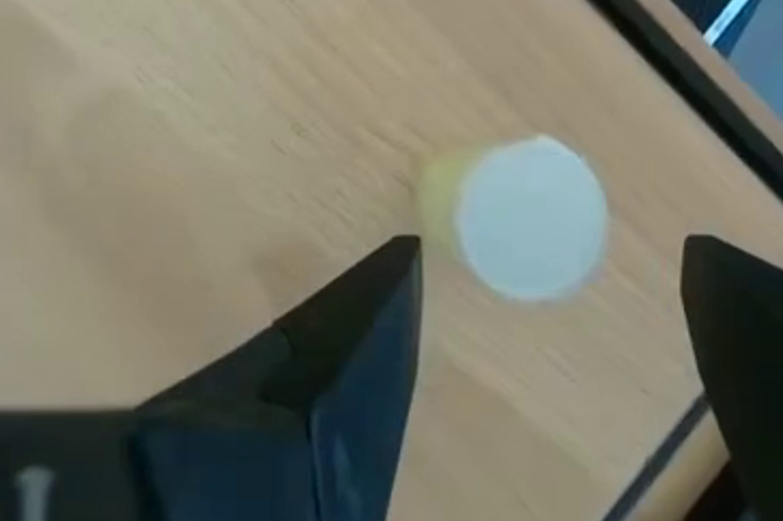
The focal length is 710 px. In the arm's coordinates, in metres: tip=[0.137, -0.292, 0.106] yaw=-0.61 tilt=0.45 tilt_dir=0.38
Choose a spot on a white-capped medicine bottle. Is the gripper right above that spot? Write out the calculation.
White-capped medicine bottle: at (530, 216)
Going straight down, the gripper lands at: (532, 276)
Gap right in the picture: about 0.000 m
Gap up in the picture: about 0.009 m
Picture right, in the arm's axes = (cos(yaw), sin(yaw)) = (cos(-0.61), sin(-0.61)) = (0.820, -0.573)
Picture up, in the arm's axes = (-sin(yaw), cos(yaw)) = (0.573, 0.820)
Move = gap right * picture right + gap up * picture up = 0.000 * (0.820, -0.573) + 0.009 * (0.573, 0.820) = (0.005, 0.007) m
Goal = tip + move = (0.137, -0.292) + (0.005, 0.007) = (0.142, -0.285) m
Length of the move = sqrt(0.005^2 + 0.007^2) = 0.009 m
Lined up (within 0.02 m)? 0.009 < 0.02, so yes
